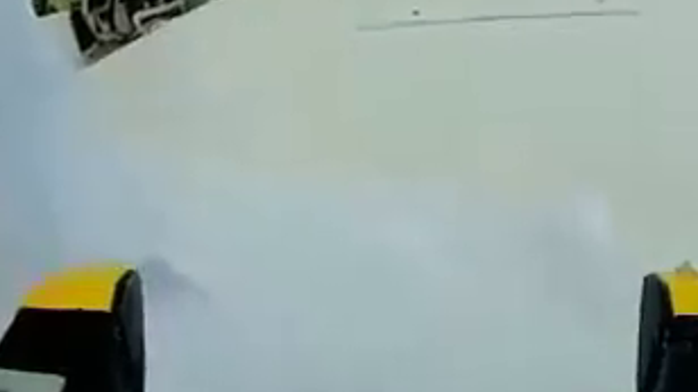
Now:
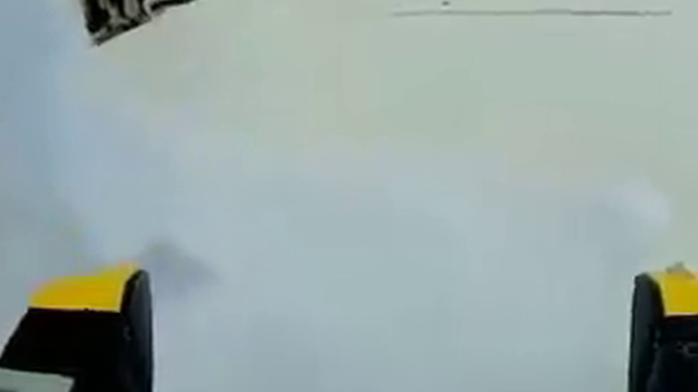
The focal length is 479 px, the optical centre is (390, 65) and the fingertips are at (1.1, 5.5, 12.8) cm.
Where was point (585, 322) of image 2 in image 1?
[573, 330]
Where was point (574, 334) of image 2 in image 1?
[562, 342]
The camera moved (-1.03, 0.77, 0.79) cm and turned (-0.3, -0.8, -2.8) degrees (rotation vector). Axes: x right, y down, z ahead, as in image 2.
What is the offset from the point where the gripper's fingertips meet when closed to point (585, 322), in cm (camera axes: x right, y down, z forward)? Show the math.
Same point in image 1: (573, 330)
Lens distortion: too large to triangulate
Depth by eye ~ 13.8 cm
Right of the camera ~ 6.8 cm
Down from the camera ~ 8.9 cm
From the fingertips = (right, down, depth) - fingertips = (6.8, 8.9, 13.8) - (1.1, 5.5, 12.8) = (5.7, 3.4, 1.0) cm
Between the fingers? no
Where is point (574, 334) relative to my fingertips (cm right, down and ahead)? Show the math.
Same point in image 1: (562, 342)
Lens distortion: too large to triangulate
Depth by eye ~ 13.4 cm
Right of the camera ~ 6.2 cm
Down from the camera ~ 9.1 cm
From the fingertips = (right, down, depth) - fingertips = (6.2, 9.1, 13.4) - (1.1, 5.5, 12.8) = (5.1, 3.6, 0.6) cm
Between the fingers? no
